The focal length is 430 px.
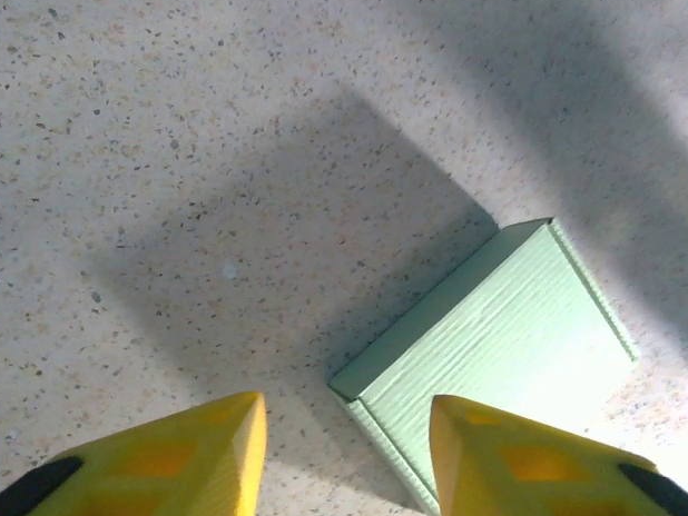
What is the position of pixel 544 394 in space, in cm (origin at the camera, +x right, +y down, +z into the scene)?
(10.7, 7.3, 23.0)

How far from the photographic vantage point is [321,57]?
0.25m

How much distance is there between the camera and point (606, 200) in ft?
1.01

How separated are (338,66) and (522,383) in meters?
0.20

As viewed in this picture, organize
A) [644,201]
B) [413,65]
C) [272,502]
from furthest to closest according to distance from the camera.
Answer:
[644,201]
[413,65]
[272,502]

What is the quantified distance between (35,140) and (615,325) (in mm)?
321

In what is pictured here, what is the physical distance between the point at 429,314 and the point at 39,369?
7.48 inches

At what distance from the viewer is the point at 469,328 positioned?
219mm

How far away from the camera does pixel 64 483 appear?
0.06 meters

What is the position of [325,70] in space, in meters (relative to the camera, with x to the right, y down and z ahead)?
(-0.011, -0.109, 0.252)

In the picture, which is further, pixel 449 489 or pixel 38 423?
pixel 38 423

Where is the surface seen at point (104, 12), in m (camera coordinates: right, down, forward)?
(-0.122, -0.125, 0.217)

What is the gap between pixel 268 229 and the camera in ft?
0.77

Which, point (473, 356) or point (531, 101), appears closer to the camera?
point (473, 356)

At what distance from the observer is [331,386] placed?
0.23 m

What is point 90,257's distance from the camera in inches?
8.15

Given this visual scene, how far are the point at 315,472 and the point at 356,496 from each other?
28 mm

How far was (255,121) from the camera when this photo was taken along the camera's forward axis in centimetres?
23.7

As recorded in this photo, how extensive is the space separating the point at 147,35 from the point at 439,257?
0.20 meters

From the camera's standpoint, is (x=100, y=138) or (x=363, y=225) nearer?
(x=100, y=138)

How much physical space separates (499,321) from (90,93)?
0.775ft

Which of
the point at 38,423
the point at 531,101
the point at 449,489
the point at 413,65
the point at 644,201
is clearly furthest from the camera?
the point at 644,201

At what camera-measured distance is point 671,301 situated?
0.32 metres
